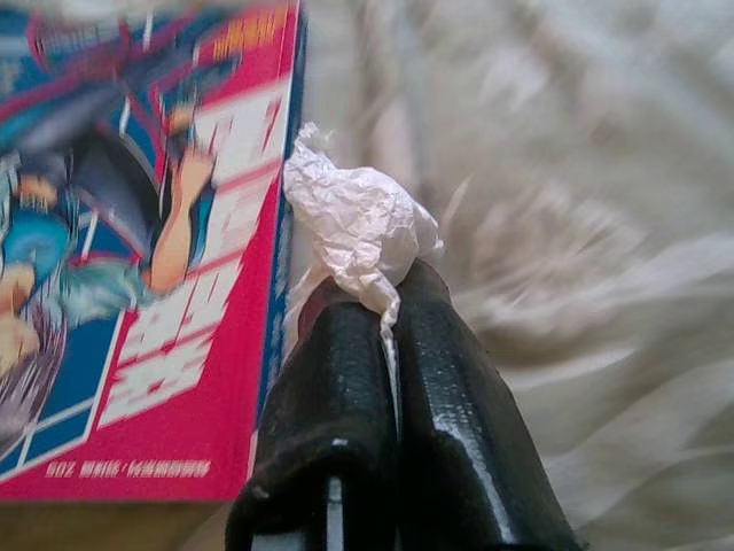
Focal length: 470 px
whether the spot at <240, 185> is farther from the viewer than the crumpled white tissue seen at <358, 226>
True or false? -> True.
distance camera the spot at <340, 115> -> 17.7 centimetres.
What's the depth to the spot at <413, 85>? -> 18.2 centimetres.
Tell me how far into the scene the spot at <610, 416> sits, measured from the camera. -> 12.5 centimetres.
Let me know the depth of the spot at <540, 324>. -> 13.9 centimetres.
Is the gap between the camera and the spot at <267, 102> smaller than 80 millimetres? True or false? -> False.
